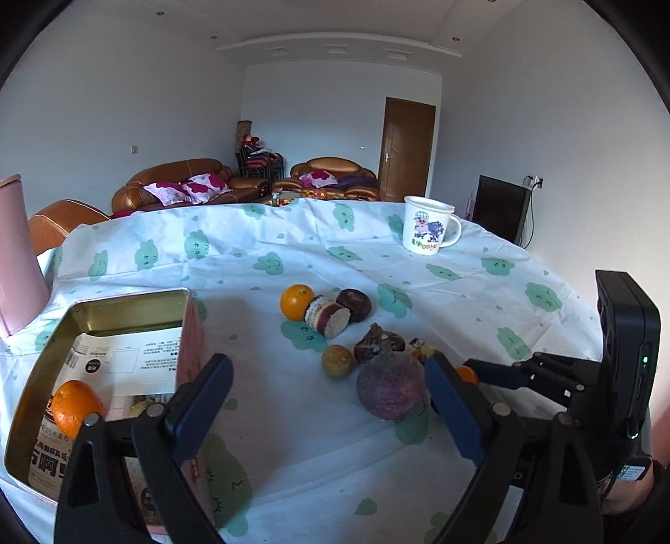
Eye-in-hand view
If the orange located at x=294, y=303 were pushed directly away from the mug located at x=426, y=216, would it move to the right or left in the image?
Left.
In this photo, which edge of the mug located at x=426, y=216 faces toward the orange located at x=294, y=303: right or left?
Left.
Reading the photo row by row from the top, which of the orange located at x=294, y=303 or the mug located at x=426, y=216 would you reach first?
The mug.
